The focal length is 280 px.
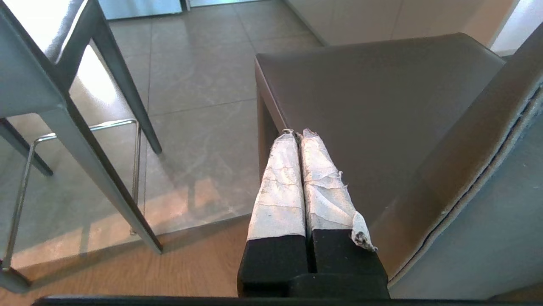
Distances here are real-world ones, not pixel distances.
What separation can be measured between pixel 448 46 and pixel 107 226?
1.01 m

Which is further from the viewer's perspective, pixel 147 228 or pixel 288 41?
pixel 288 41

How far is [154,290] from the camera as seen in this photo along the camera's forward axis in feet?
2.46

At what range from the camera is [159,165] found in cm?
104.2

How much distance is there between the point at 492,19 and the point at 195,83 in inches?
47.37

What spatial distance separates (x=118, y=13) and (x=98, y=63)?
1.785ft

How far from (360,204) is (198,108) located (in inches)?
44.48

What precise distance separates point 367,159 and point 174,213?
2.494ft

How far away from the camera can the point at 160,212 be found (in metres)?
0.91

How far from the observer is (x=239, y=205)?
0.93 meters

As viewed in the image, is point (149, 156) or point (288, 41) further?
point (288, 41)

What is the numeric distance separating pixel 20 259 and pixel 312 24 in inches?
66.69

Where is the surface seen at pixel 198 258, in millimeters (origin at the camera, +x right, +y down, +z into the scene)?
(-218, 298, 808)

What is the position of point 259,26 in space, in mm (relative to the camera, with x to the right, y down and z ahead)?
(-88, -902, 1881)

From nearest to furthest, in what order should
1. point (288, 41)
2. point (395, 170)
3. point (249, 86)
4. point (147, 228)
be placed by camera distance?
point (395, 170) → point (147, 228) → point (249, 86) → point (288, 41)

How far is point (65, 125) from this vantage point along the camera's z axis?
44.5 centimetres

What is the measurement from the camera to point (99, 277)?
2.508 feet

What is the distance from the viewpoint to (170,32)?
71.13 inches

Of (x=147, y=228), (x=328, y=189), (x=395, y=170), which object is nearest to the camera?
(x=328, y=189)

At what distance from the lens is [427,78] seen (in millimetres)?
416

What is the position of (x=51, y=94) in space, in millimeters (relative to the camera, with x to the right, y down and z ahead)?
(-328, -93, 402)

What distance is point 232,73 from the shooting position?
4.870 ft

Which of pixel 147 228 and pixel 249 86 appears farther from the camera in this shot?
pixel 249 86
